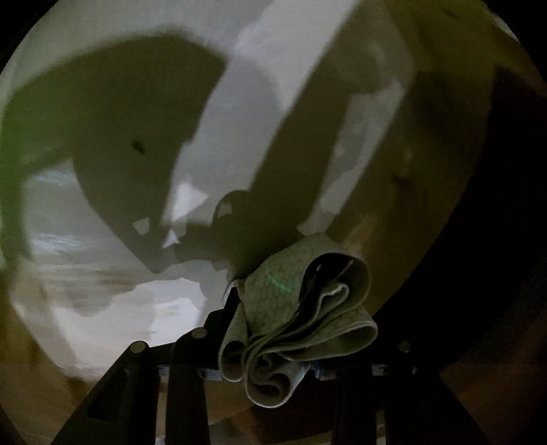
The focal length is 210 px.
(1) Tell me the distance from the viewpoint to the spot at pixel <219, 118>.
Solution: 7.0 cm
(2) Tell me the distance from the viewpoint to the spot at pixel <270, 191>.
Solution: 11.1 cm
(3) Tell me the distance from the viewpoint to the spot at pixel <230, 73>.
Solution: 6.0 cm
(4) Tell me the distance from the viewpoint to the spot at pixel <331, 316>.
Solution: 7.1 cm
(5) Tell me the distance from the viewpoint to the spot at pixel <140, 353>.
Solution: 6.2 cm
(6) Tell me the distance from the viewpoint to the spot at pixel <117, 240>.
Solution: 7.7 cm
